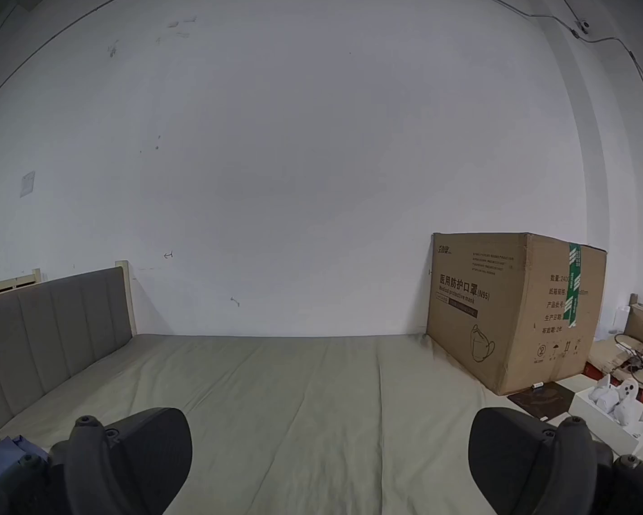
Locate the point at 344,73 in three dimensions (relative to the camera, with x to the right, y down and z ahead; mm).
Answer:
(107, -919, 1078)

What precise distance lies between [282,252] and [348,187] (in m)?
0.408

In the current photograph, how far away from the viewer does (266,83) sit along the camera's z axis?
1065 mm

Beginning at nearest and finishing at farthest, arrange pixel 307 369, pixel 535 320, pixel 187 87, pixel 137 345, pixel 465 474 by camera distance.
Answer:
pixel 465 474 < pixel 535 320 < pixel 307 369 < pixel 137 345 < pixel 187 87

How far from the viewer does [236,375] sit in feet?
2.442

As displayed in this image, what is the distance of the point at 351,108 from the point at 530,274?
101.4cm

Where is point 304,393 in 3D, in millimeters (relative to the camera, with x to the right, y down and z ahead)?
(-50, 384, 660)

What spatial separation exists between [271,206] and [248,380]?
719 millimetres

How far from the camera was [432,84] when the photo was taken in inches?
42.84

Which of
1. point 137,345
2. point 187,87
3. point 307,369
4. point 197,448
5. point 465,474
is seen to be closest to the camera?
point 465,474

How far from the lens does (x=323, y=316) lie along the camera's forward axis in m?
1.147

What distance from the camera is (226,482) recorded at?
322mm

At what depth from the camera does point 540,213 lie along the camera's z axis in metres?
1.137

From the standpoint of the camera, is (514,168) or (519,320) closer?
(519,320)

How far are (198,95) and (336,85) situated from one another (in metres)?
0.677

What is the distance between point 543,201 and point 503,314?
105.3 cm

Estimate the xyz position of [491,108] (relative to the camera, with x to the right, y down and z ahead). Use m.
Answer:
(0.935, -0.880, 1.100)

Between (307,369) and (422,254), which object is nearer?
(307,369)

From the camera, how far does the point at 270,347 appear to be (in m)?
0.999

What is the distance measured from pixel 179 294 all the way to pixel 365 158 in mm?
1072

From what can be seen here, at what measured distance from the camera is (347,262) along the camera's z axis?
1.140 meters

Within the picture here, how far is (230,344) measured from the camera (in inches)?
39.72

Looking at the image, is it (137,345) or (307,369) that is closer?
(307,369)
